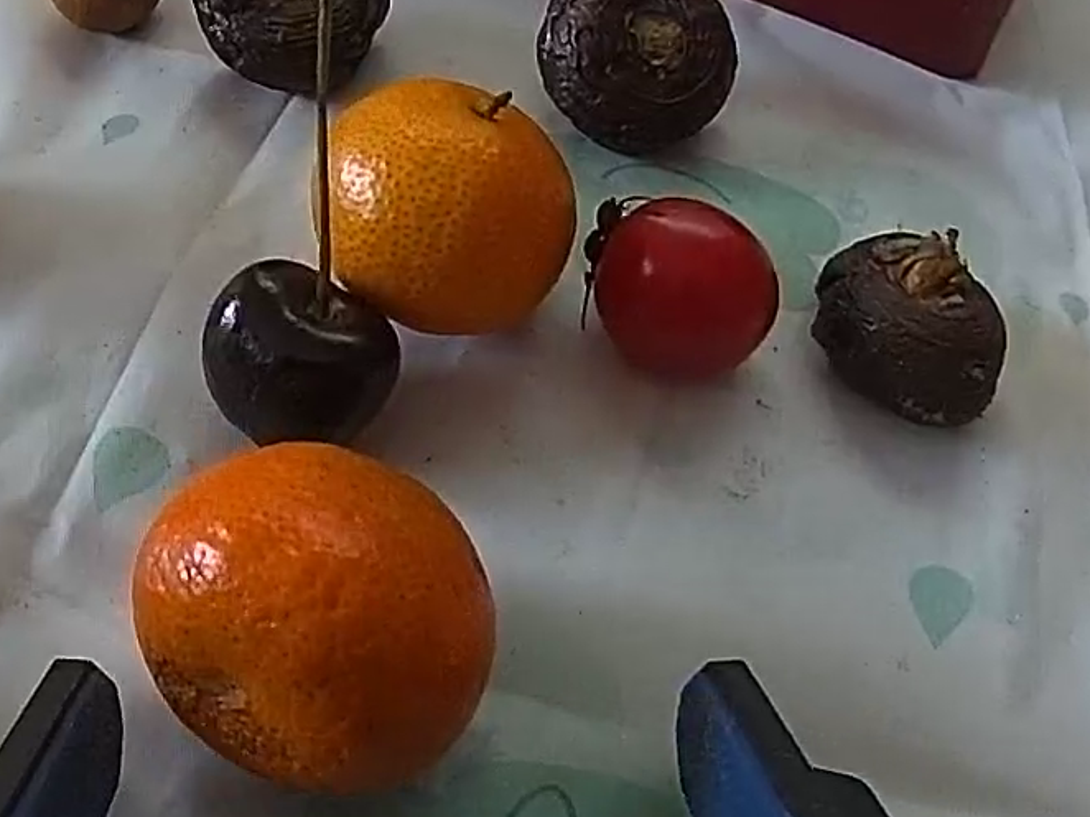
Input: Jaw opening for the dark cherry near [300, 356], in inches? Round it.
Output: ~1 inch
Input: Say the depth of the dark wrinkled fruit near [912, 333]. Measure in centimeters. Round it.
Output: ~15 centimeters
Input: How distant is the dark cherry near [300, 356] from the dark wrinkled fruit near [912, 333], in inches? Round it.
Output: ~4 inches
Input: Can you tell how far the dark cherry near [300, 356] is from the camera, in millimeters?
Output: ~135 millimeters
